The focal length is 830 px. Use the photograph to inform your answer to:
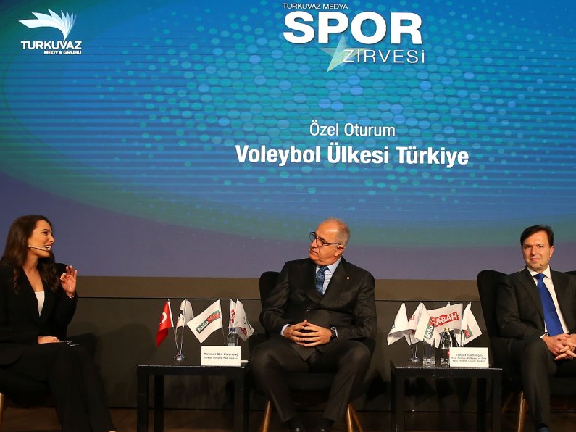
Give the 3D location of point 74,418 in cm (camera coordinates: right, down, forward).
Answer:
(-98, 93, 380)

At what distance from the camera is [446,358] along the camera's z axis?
14.4 feet

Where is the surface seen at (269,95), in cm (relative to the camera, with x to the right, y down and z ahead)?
(-12, -80, 564)

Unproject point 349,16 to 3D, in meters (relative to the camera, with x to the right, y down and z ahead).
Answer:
(0.42, -1.33, 5.65)

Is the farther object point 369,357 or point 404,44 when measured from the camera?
point 404,44

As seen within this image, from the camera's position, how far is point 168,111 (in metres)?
5.68

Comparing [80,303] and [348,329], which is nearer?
[348,329]

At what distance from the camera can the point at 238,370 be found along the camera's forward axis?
4.13 m

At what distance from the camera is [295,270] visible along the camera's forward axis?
4.68 metres

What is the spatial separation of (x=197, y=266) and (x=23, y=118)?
154 cm

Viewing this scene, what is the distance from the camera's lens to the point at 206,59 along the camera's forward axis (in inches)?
224

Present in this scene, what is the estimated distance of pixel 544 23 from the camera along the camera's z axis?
5597 mm

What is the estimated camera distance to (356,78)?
5.61 m

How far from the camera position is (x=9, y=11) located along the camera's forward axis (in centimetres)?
581

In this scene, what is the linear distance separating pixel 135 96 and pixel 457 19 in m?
2.23

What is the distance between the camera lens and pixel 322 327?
4331 millimetres

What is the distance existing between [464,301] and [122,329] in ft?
7.42

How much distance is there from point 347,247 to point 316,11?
160 centimetres

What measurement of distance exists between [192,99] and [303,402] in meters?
2.35

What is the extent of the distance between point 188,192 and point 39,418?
1.73 metres
